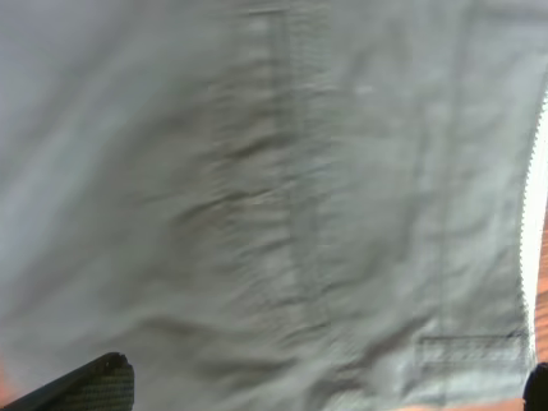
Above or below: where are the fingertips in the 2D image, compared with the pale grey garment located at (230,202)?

below

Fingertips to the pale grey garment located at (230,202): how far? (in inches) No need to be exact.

5 in

